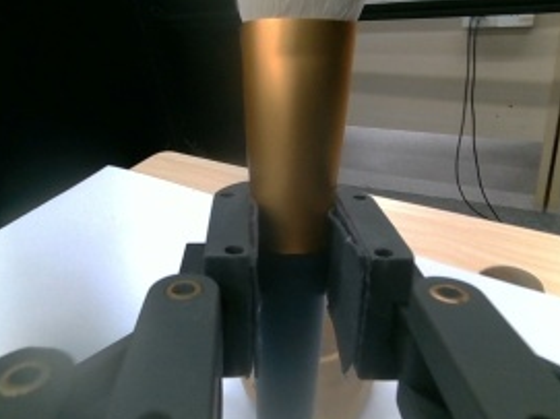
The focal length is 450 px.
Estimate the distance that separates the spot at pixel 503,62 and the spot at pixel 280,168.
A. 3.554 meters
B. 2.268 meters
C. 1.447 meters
C
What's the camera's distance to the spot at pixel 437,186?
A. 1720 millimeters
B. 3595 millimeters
A
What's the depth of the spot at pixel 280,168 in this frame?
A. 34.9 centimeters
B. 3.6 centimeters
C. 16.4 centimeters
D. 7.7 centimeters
D
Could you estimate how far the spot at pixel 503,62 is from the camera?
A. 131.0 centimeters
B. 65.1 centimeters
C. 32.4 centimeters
A
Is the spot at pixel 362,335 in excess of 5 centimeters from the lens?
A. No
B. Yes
B
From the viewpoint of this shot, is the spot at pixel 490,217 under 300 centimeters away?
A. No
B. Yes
B
